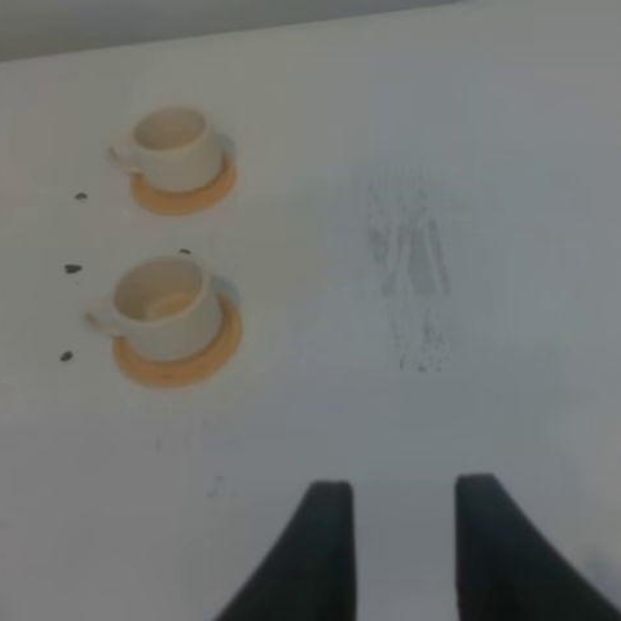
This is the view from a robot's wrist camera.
From the jaws, how far left or right is the coaster located at (185, 371)? In centimeters, please. Use signs: + is right.

-10.1

How far to go forward till I'm level with the coaster located at (185, 371)? In centimeters, please.

27.9

